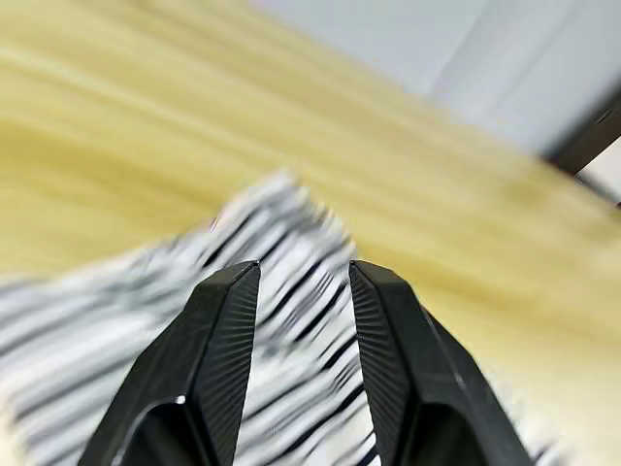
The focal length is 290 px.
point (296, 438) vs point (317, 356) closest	point (296, 438)
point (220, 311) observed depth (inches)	3
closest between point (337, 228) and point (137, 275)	point (137, 275)
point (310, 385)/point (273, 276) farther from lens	point (273, 276)
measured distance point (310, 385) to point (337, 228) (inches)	5
